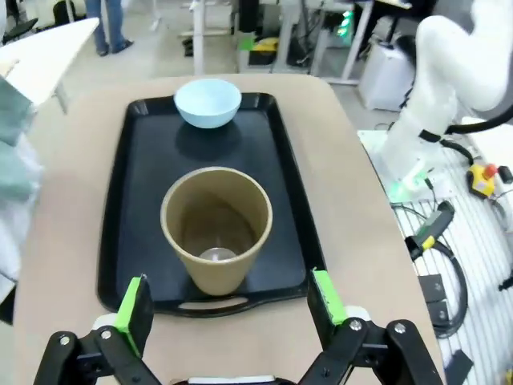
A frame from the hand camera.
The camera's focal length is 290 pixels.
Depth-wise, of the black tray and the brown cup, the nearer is the brown cup.
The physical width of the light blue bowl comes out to 0.110 meters.
